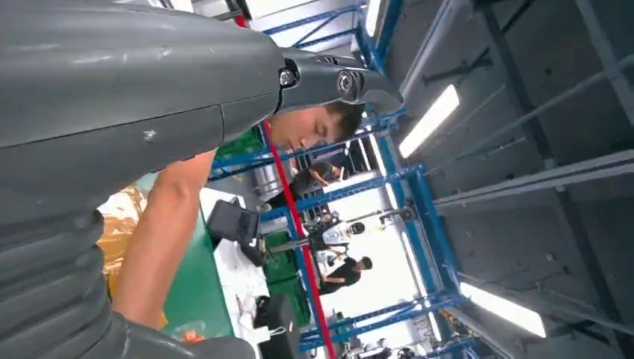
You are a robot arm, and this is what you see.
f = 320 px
nearer to lens (the surface at 304,246 / the surface at 111,273): the surface at 111,273
